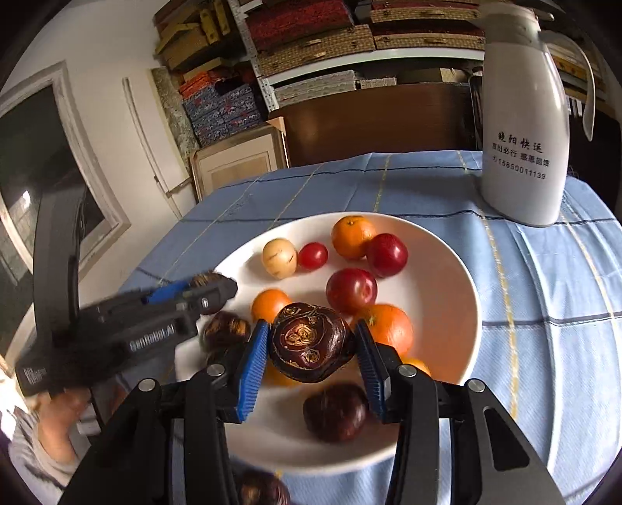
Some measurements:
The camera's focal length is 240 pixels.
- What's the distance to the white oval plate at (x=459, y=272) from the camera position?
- 16.7 centimetres
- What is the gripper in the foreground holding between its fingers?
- A dark brown, shiny, rounded object
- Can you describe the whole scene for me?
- A black gripper with blue-edged fingers holds a dark brown item over a white plate of red and orange fruit on a table with a blue cloth. Another black device is at the left, near a person's hand, and a white pitcher stands at the right. Behind the table are a brown chair back and shelves stacked with boxes and cases.
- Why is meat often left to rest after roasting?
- Resting helps the meat hold on to its juices when it is cut.
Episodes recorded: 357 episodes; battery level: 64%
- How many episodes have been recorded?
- 357 episodes
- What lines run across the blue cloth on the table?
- The cloth has yellow dashed-looking stripes crossed by thin dark lines.
